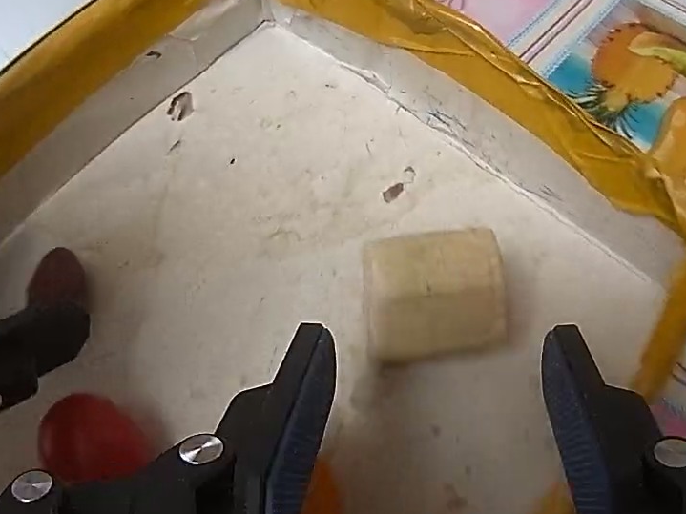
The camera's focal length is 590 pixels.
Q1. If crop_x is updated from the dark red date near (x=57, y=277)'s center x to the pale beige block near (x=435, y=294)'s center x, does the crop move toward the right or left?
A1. right

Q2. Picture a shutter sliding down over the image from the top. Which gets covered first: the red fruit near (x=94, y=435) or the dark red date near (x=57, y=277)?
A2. the dark red date

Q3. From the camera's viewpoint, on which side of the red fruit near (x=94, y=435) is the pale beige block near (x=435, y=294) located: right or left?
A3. right

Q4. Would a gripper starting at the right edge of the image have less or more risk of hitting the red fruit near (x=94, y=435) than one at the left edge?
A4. less

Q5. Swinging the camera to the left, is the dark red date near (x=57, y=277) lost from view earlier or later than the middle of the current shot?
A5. later

